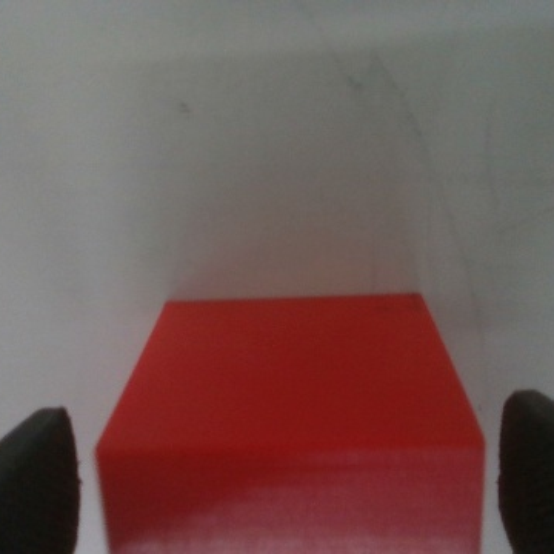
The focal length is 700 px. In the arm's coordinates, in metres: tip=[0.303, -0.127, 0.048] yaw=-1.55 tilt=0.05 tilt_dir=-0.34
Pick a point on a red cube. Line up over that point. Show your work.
Red cube: pixel (296, 408)
Going straight down, the gripper lands at: (295, 458)
Offset right in the picture ≈ -0.001 m
Offset up in the picture ≈ 0.014 m
Picture right, in the arm's axes = (cos(yaw), sin(yaw)) = (cos(-1.55), sin(-1.55)) = (0.021, -1.000)
Picture up, in the arm's axes = (-sin(yaw), cos(yaw)) = (1.000, 0.021)
Move = offset right × picture right + offset up × picture up = -0.001 × (0.021, -1.000) + 0.014 × (1.000, 0.021) = (0.014, 0.001) m
Goal = tip + move = (0.303, -0.127) + (0.014, 0.001) = (0.317, -0.126) m
Distance to move = √(0.014² + 0.001²) = 0.014 m
Lined up to begin with (within 0.02 m)? 0.014 < 0.02, so yes
